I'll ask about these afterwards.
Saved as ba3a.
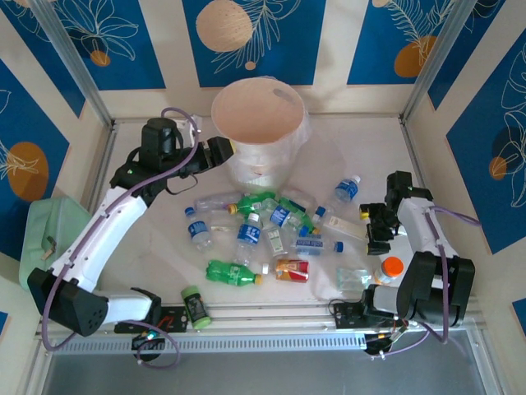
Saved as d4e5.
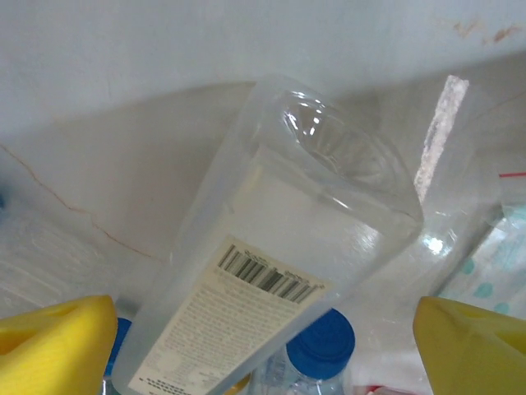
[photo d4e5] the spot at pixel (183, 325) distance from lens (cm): 11
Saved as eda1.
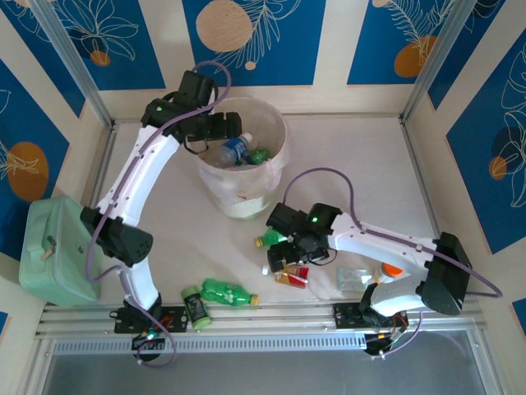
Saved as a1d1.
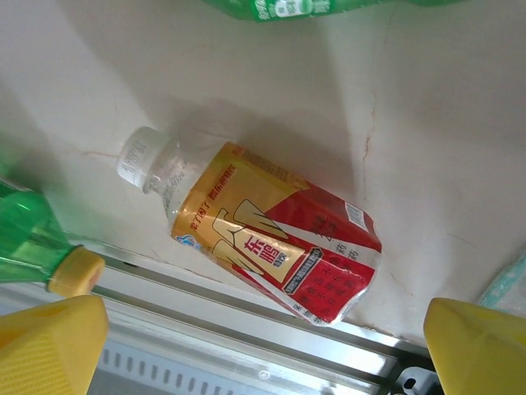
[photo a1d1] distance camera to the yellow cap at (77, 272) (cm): 19
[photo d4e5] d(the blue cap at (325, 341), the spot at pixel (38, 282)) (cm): 19
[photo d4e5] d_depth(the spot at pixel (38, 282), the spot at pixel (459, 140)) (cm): 10
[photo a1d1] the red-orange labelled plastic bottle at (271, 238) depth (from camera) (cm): 14
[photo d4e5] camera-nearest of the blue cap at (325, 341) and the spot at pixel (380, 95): spot at pixel (380, 95)
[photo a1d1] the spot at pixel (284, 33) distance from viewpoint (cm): 16
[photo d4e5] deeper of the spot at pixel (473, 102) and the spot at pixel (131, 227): spot at pixel (131, 227)
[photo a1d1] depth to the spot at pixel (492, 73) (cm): 15
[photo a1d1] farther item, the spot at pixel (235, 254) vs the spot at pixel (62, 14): spot at pixel (62, 14)
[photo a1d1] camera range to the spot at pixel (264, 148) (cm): 18
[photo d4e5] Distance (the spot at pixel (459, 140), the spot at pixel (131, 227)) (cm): 16
